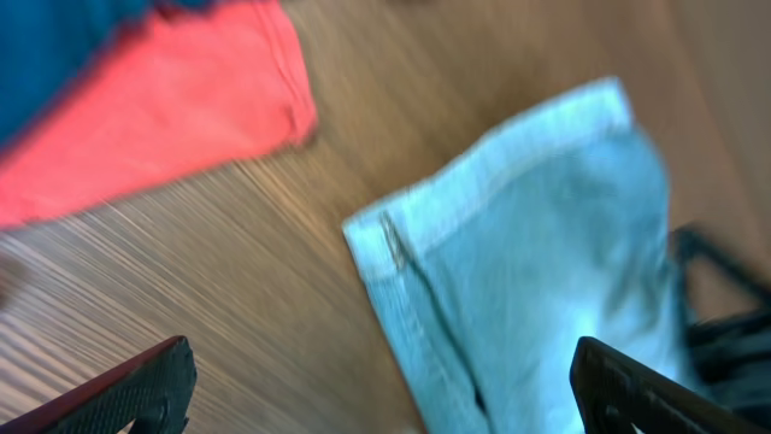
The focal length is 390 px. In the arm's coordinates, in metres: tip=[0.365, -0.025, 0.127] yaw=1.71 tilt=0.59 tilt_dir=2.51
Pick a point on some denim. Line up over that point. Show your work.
Denim: pixel (466, 300)
Spot straight below the gripper: (279, 264)
Gap right in the picture: about 0.111 m
Gap up in the picture: about -0.025 m
Picture right, in the arm's axes = (cos(yaw), sin(yaw)) = (cos(1.71), sin(1.71)) = (-0.139, 0.990)
Picture up, in the arm's axes = (-sin(yaw), cos(yaw)) = (-0.990, -0.139)
Move = gap right * picture right + gap up * picture up = 0.111 * (-0.139, 0.990) + (-0.025) * (-0.990, -0.139) = (0.009, 0.113) m
Goal = tip + move = (0.365, -0.025) + (0.009, 0.113) = (0.374, 0.088) m
Length of the move = sqrt(0.009^2 + 0.113^2) = 0.113 m
Lined up already (within 0.02 m)? 0.113 >= 0.02, so no
